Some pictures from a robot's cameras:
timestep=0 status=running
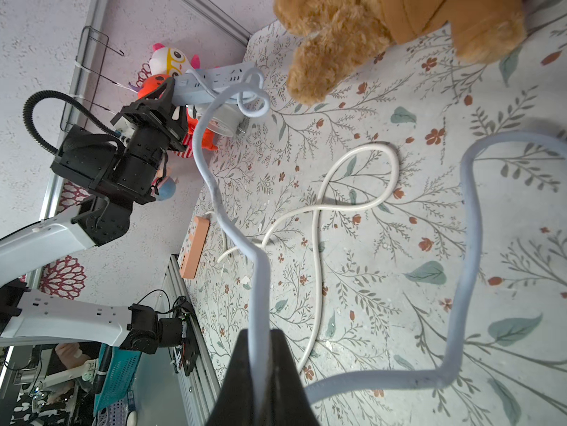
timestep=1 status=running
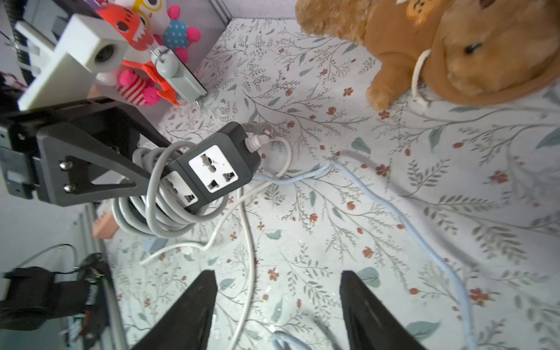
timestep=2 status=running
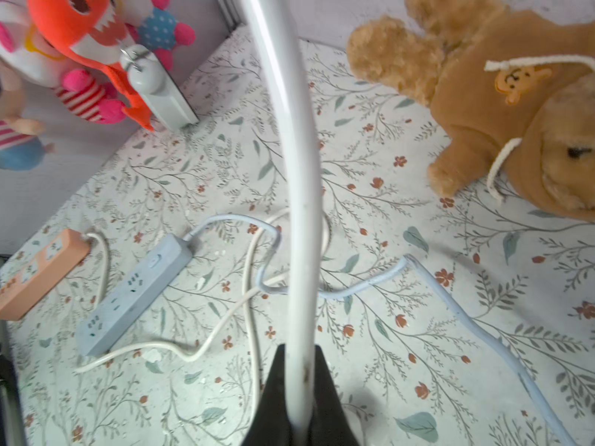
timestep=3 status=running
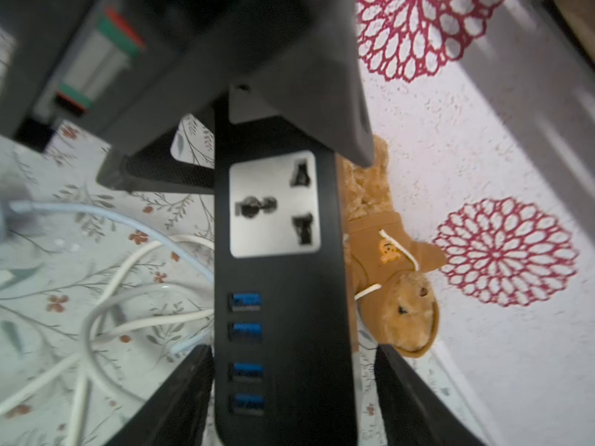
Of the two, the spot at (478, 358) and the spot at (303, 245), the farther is the spot at (478, 358).
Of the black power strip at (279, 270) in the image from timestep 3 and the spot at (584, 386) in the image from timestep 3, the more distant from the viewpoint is the spot at (584, 386) in the image from timestep 3.
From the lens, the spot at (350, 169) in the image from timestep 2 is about 0.344 m away.
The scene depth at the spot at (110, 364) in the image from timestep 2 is 0.340 m.
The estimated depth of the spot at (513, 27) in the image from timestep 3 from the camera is 0.308 m.
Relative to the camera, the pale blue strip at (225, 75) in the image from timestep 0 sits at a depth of 0.396 m.
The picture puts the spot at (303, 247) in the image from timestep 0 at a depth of 0.360 m.
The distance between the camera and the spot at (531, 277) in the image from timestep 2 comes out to 0.235 m.
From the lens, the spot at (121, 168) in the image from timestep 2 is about 0.507 m away.
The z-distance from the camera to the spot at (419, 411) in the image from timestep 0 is 0.217 m.
